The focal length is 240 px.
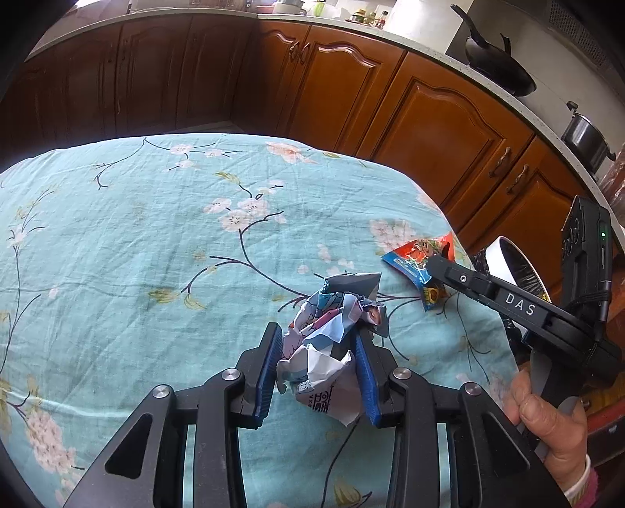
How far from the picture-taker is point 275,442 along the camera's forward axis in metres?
0.108

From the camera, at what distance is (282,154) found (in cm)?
28.6

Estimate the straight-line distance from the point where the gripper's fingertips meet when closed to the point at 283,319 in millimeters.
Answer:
33

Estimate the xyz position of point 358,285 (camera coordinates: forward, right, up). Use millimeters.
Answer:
(130, 23, -10)

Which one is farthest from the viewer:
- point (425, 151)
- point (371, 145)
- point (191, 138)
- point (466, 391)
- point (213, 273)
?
point (371, 145)

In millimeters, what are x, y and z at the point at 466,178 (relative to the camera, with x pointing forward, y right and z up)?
(578, 442, 256)

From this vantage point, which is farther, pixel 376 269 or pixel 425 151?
pixel 425 151

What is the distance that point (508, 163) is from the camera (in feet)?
1.505

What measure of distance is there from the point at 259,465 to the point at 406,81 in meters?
0.865

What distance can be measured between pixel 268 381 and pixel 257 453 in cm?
6.2

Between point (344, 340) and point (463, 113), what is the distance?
718mm

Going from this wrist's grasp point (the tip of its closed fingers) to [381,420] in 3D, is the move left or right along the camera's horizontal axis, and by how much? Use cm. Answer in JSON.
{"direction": "right", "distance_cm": 2.1}

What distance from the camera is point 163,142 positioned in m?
0.238

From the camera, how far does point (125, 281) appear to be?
13.2cm

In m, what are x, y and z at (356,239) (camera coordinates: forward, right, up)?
(0.226, 0.039, 0.025)

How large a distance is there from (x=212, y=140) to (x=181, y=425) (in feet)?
1.027

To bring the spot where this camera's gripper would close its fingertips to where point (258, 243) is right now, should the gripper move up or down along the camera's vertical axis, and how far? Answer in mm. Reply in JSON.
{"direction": "up", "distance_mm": 53}

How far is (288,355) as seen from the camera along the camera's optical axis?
112 millimetres

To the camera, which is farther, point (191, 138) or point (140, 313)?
point (191, 138)

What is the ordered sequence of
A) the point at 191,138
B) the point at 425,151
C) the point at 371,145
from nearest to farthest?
the point at 191,138, the point at 425,151, the point at 371,145

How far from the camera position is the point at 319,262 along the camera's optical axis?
7.68 inches

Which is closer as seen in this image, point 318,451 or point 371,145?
point 318,451

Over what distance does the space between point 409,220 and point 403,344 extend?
0.538ft

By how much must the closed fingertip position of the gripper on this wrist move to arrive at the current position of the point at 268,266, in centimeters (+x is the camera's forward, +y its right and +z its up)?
(4.7, -3.4, 3.5)

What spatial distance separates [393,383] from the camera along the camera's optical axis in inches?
2.92

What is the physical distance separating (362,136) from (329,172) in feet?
1.950

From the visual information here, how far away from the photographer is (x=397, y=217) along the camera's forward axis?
27.3cm
